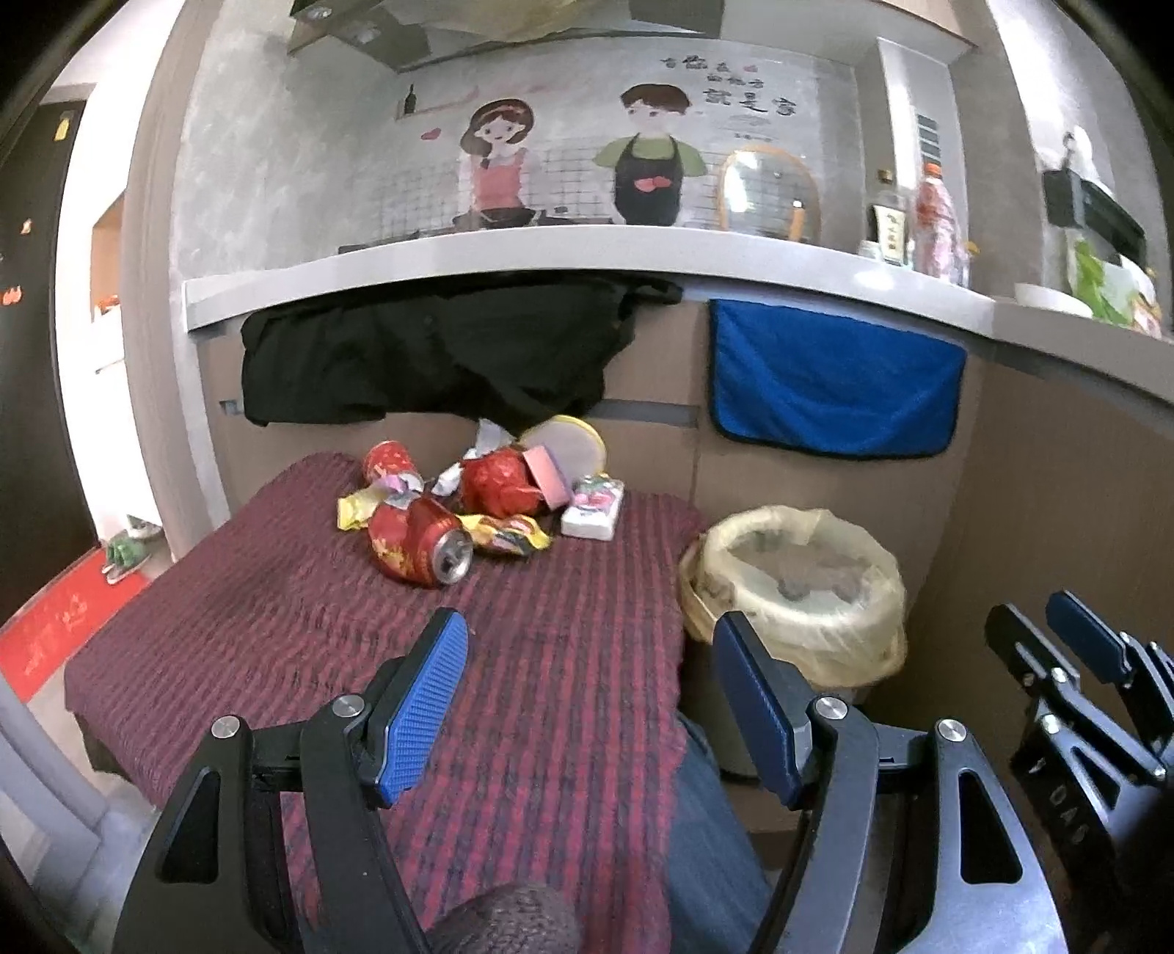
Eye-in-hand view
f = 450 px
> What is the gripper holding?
Nothing
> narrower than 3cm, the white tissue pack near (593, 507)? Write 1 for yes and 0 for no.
0
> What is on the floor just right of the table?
It is a trash bin lined with a pale yellow plastic bag.
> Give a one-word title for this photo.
Cleanup
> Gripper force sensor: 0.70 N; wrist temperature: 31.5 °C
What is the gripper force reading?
The gripper force sensor reads 0.70 N.
